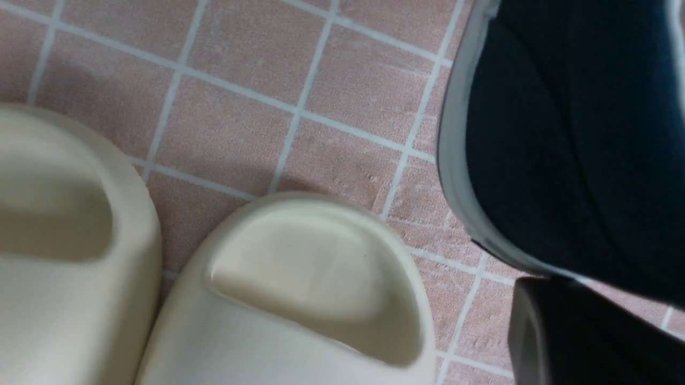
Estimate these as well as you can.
Question: what depth is pixel [20, 85] at
Answer: 18.3 centimeters.

Question: what depth is pixel [116, 323] at
Answer: 15.6 centimeters.

Question: Camera distance of pixel [154, 262]?
Answer: 17.7 centimeters.

Question: At what distance from the camera does pixel [334, 93] appear?
Answer: 19.7 centimeters.

Question: Does pixel [229, 74] appear deeper in the image than pixel [128, 276]? Answer yes or no.
Answer: Yes.

Question: Estimate the true distance between pixel [60, 320] and pixel [229, 74].
Answer: 10.5 centimeters.

